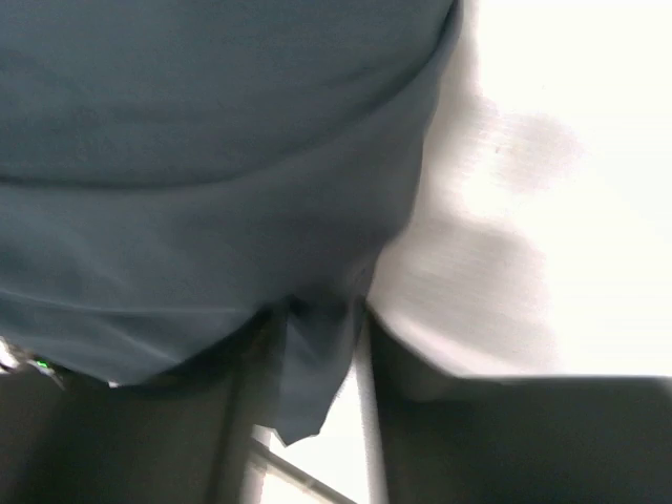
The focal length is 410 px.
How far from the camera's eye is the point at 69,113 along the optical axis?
15.9 centimetres

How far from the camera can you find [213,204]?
0.510 feet

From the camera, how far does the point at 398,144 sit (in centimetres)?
13.6

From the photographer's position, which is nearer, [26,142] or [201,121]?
[201,121]

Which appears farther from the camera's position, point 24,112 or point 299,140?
point 24,112

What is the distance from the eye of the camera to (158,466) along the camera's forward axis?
0.167 feet

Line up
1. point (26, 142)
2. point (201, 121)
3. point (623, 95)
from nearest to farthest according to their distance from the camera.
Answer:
point (623, 95), point (201, 121), point (26, 142)

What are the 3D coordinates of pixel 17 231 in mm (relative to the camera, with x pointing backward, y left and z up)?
(-184, 145, 12)

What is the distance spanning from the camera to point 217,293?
0.565 feet

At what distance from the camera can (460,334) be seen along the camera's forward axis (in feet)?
0.608

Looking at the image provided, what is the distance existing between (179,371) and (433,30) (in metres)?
0.114

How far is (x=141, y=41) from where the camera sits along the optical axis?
0.137 metres

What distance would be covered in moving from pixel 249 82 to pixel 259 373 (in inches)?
3.69

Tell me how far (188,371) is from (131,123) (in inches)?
4.42

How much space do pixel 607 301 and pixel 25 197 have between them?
0.237m

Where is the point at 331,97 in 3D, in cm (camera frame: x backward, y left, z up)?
(-13.1, 0.2, 5.1)

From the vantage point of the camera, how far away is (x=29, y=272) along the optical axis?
193 mm

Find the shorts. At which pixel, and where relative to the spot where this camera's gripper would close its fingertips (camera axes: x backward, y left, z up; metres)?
[210,158], offset (0.000, 0.040, 0.053)
